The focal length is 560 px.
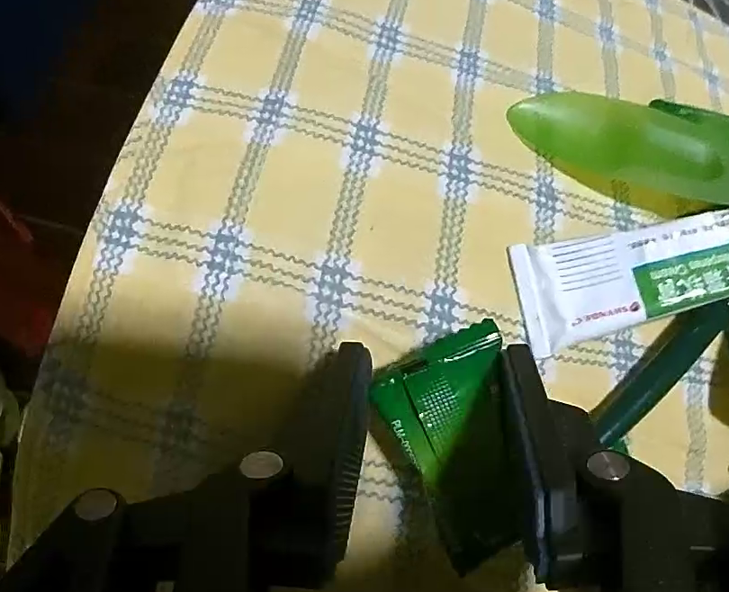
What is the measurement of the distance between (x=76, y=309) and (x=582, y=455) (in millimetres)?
118

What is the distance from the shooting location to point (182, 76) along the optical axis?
0.506 feet

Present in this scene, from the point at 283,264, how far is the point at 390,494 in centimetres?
6.3

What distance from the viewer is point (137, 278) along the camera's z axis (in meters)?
0.134

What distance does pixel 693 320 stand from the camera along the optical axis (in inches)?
5.83

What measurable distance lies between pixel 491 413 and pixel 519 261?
5.3 centimetres

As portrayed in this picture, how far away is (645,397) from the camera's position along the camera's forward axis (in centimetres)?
14.2

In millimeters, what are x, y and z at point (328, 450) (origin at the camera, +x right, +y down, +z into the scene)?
(-6, 26, 91)

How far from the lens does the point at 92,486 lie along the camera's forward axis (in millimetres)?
115

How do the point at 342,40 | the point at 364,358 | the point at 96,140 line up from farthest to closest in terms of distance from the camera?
the point at 96,140 → the point at 342,40 → the point at 364,358

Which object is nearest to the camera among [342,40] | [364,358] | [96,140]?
[364,358]

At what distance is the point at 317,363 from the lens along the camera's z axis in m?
0.136

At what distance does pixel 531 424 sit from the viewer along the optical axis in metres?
0.093

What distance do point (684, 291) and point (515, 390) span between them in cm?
7.6

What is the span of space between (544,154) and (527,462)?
0.117 m

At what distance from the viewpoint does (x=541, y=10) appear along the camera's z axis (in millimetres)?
195

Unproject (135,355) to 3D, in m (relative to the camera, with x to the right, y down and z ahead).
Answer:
(-0.056, 0.016, 0.127)

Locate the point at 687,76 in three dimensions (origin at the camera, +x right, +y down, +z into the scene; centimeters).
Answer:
(14.1, -9.5, 20.1)

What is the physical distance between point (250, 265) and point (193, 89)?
5.9 cm

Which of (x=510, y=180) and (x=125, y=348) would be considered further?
(x=510, y=180)

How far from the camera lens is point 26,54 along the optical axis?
1.690ft

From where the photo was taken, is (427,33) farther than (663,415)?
Yes

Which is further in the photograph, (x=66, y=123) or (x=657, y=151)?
(x=66, y=123)
